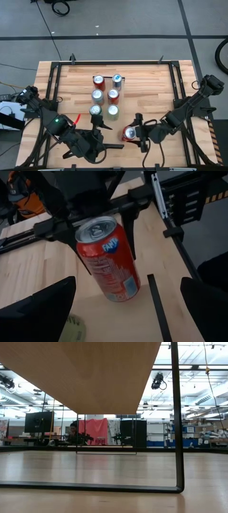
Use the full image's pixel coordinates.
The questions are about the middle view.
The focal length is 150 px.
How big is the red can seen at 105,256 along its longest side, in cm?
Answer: 13.2
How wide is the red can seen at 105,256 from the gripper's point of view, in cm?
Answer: 6.1
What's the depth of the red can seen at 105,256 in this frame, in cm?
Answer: 18.3
